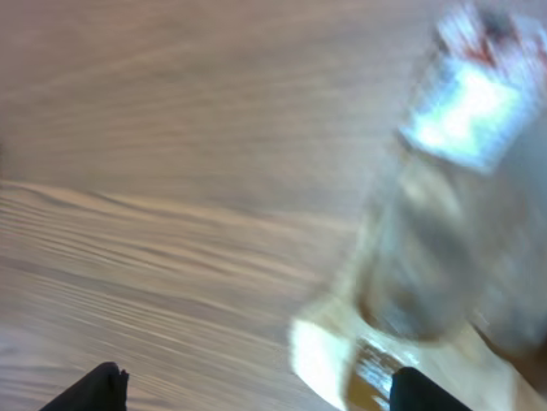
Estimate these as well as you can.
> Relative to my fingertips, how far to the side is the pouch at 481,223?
right by 11.0 cm
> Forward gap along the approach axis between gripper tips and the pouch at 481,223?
about 13.0 cm
